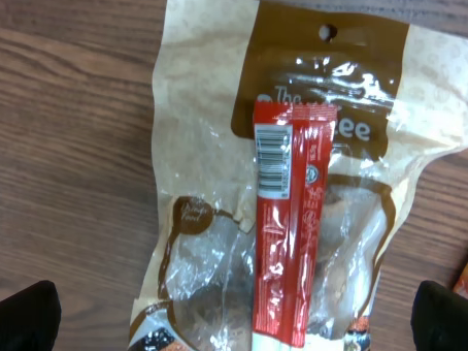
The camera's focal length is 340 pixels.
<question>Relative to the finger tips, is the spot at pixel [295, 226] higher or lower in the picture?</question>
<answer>Higher.</answer>
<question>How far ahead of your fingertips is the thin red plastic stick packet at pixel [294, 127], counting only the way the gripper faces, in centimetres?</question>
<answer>Approx. 6.3 cm.</answer>
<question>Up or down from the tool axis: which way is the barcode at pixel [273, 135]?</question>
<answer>Up.</answer>
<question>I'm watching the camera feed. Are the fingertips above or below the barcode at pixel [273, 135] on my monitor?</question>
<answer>Below.</answer>
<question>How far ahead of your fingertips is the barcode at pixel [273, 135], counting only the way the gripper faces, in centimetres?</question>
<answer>Approx. 6.3 cm.</answer>
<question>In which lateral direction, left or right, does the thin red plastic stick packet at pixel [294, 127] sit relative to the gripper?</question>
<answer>Right.</answer>
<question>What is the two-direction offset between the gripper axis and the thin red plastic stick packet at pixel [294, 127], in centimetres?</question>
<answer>2.7 cm right; 3.1 cm up.</answer>
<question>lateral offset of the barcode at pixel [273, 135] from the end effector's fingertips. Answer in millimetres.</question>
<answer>19 mm right.</answer>
